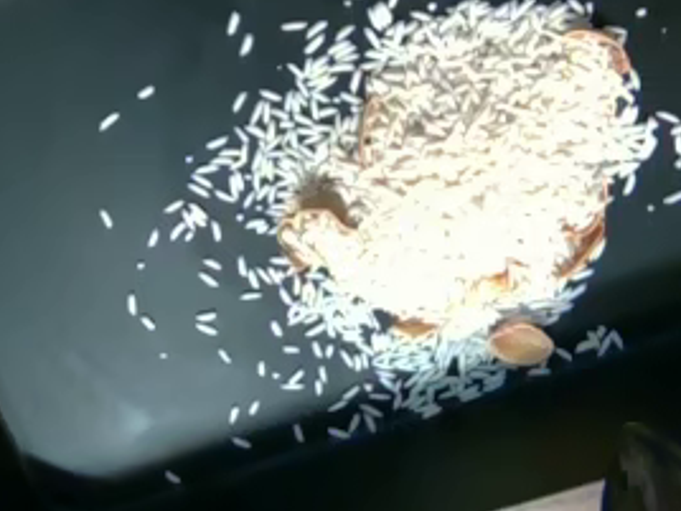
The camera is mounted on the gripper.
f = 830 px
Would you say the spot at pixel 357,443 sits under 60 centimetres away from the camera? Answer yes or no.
yes
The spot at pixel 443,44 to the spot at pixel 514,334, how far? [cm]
8.8 centimetres
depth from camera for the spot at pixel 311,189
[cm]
24.2 centimetres
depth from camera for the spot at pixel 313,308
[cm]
25.5 centimetres
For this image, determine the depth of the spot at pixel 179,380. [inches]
10.3 inches
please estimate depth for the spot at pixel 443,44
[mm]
231 millimetres
